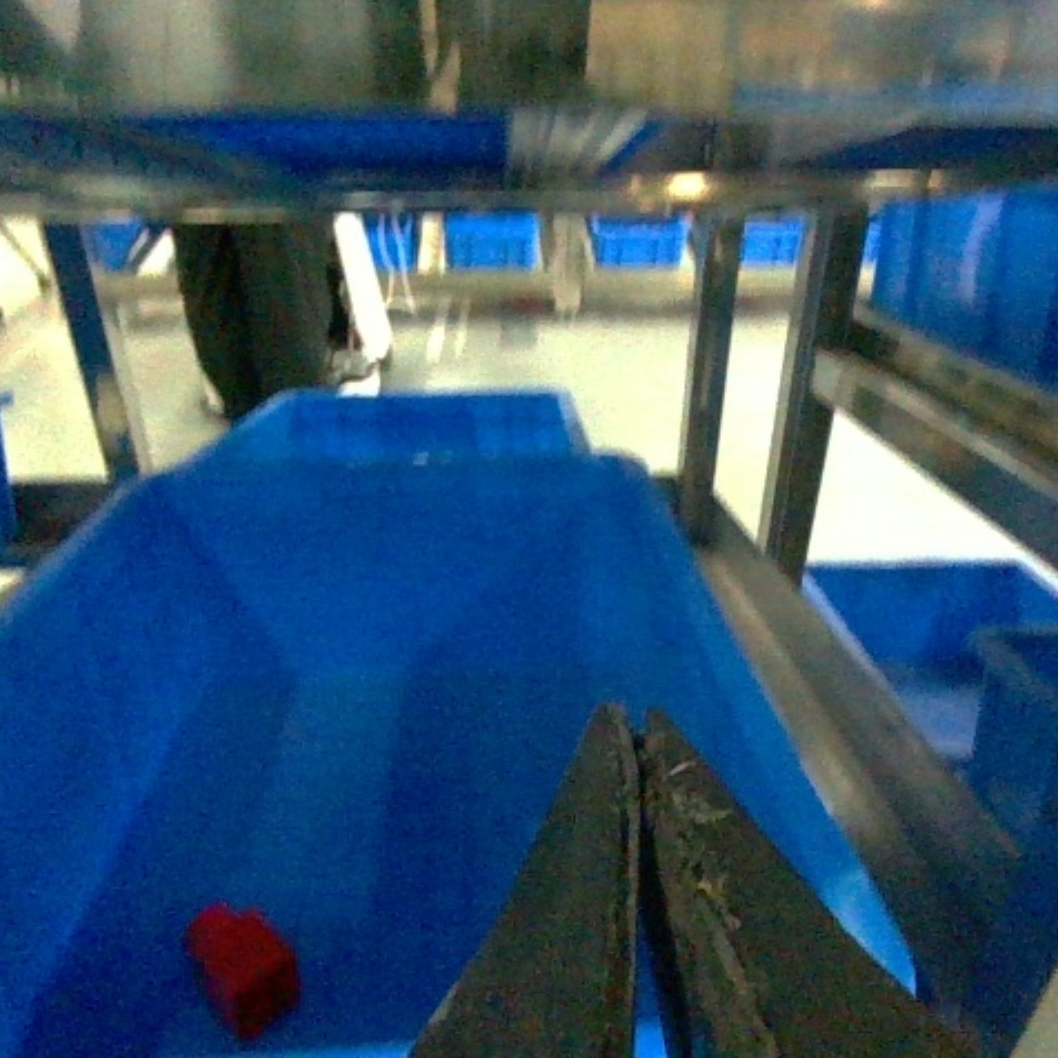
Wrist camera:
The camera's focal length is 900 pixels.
How much does the small glossy red plastic block measure along its longest side?
[a] 13 cm
[b] 6 cm
[b]
